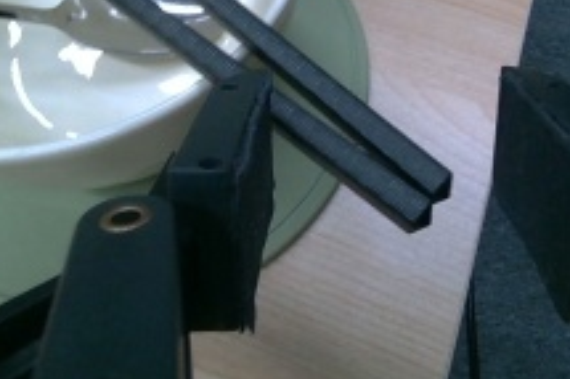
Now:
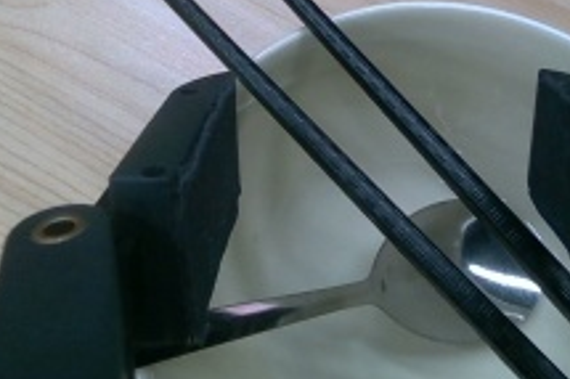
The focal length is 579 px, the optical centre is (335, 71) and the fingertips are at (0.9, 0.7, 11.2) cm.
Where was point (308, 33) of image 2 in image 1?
out of view
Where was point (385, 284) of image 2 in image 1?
[72, 16]
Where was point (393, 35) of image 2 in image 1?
out of view
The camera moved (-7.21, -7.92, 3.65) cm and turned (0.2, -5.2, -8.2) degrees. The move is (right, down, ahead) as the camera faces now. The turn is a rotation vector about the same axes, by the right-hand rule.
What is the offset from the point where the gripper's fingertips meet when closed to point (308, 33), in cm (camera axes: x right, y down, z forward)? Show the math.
In image 1: out of view, so can't triangulate
Estimated depth ≈ 12.3 cm
Right of the camera = (x − centre x) × depth ÷ focal length = (308 − 335) × 12.3 ÷ 579 = -0.6 cm
Down from the camera = (y − centre y) × depth ÷ focal length = (33 − 71) × 12.3 ÷ 579 = -0.8 cm
From the fingertips = (right, down, depth) − fingertips = (-0.6, -0.8, 12.3) − (0.9, 0.7, 11.2) = (-1.5, -1.5, 1.1) cm
Is that point where the fingertips would close? maybe
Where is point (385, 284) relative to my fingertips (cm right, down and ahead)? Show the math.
In image 1: (72, 16)
Lens distortion: small
With the camera's turn undone = (72, 16) rotated by (-0.2, 5.2, 8.2) degrees = (143, -12)
Shift in y = -12 − 284 = -296 px
Pixels from centre = -12 − 71 = -83 px
Depth = (focal length × move down − pixels from centre × move ahead) ÷ shift = (579 × (-7.92) − (-83) × 3.65) ÷ (-296) = (-4585.68 − (-302.95)) ÷ (-296) = -4282.73 ÷ (-296) = 14.5 cm
Right of the camera = (x − centre x) × depth ÷ focal length = (385 − 335) × 14.5 ÷ 579 = 1.3 cm
Down from the camera = (y − centre y) × depth ÷ focal length = (284 − 71) × 14.5 ÷ 579 = 5.3 cm
From the fingertips = (right, down, depth) − fingertips = (1.3, 5.3, 14.5) − (0.9, 0.7, 11.2) = (0.4, 4.6, 3.3) cm
Is that point where the fingertips would close? no
